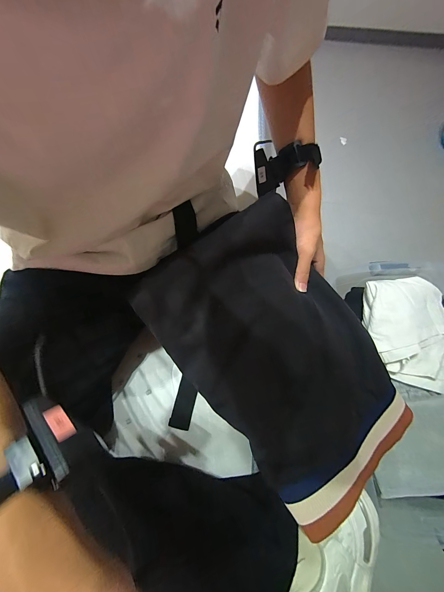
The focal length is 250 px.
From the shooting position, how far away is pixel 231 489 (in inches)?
14.35

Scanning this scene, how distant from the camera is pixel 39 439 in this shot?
0.180m

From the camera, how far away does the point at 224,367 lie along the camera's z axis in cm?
31.2

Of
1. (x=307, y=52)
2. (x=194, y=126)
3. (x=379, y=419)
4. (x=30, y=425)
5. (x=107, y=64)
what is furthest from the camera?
(x=379, y=419)

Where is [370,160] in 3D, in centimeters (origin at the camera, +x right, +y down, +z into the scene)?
(112.5, -103.2, 192.7)

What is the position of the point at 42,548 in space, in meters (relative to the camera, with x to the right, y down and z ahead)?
(-0.108, 0.152, 0.153)

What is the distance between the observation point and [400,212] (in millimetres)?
1675

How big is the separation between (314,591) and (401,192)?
2.097 m

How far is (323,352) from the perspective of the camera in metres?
0.330

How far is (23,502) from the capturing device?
0.165 metres

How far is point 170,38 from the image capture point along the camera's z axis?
0.161 metres

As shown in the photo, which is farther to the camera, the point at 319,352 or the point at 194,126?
the point at 319,352

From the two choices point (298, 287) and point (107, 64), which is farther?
point (298, 287)

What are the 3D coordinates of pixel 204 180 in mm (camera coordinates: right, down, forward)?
(-23, -157, 346)

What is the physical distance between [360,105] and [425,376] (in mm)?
2062

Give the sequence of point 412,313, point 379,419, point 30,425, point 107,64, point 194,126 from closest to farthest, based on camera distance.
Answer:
point 107,64 < point 30,425 < point 194,126 < point 379,419 < point 412,313

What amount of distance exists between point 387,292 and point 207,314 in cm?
50.5

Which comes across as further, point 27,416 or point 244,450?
point 244,450

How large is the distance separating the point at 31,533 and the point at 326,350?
0.318 meters

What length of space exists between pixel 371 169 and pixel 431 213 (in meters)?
0.563

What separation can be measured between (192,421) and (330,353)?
0.775 feet

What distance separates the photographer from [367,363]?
0.349 m

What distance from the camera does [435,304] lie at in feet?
2.190
